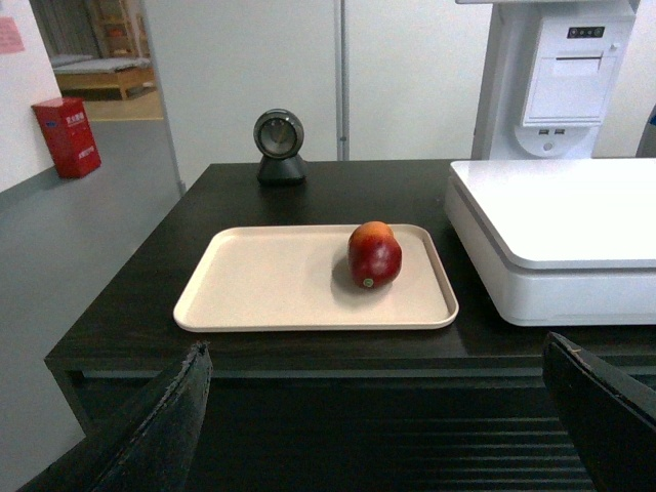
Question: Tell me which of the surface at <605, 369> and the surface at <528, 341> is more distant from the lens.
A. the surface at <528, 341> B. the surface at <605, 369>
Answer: A. the surface at <528, 341>

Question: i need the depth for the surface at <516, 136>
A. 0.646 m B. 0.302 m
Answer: A. 0.646 m

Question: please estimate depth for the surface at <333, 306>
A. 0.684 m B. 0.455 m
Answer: B. 0.455 m

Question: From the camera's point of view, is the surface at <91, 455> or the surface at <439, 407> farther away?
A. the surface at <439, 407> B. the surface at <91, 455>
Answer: A. the surface at <439, 407>

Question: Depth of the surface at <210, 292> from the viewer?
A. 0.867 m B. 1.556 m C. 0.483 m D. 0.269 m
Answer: C. 0.483 m

